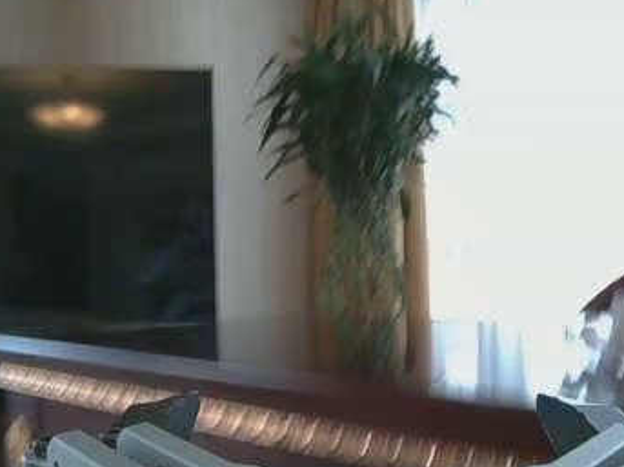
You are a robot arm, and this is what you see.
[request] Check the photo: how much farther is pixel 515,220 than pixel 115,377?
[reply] 7.1ft
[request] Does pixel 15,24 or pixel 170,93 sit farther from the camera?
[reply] Pixel 15,24
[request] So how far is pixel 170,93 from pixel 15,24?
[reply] 3.4ft
